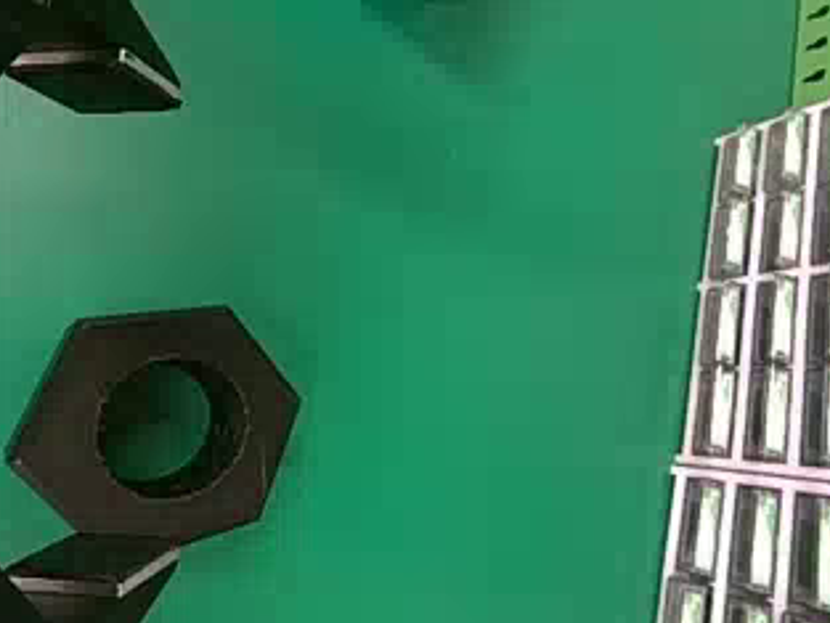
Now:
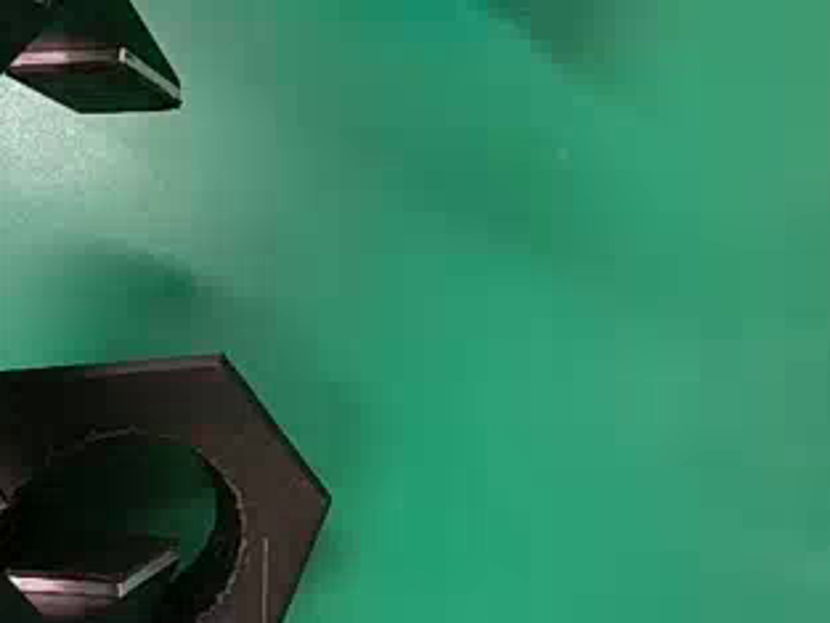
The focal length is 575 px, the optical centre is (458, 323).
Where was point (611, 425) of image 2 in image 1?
[490, 357]
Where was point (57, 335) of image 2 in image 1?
[83, 294]
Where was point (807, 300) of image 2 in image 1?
[641, 262]
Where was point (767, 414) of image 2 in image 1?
[608, 348]
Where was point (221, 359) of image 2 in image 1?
[226, 308]
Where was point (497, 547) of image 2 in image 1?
[408, 444]
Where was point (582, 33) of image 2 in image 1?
[468, 51]
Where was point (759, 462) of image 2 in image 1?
[601, 384]
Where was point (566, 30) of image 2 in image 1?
[455, 49]
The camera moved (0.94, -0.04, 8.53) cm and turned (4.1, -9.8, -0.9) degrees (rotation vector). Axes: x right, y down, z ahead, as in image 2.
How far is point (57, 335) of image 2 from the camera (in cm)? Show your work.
Same point in image 1: (83, 294)
Lens distortion: small
Without the rotation = (83, 294) rotated by (-4.1, 9.8, 0.9) degrees = (211, 331)
Disparity in x = 211 − 57 = 154 px
Pixels from centre = 211 − 458 = -247 px
Depth = (focal length × move right − pixels from centre × move ahead) / disparity = (575 × 0.94 − (-247) × 8.53) / 154 = (540.5 − (-2106.91)) / 154 = 2647.41 / 154 = 17.2 cm
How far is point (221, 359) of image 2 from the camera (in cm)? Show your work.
Same point in image 1: (226, 308)
Lens distortion: small
Without the rotation = (226, 308) rotated by (-4.1, 9.8, 0.9) degrees = (334, 346)
Disparity in x = 334 − 221 = 113 px
Pixels from centre = 334 − 458 = -124 px
Depth = (focal length × move right − pixels from centre × move ahead) / disparity = (575 × 0.94 − (-124) × 8.53) / 113 = (540.5 − (-1057.72)) / 113 = 1598.22 / 113 = 14.1 cm
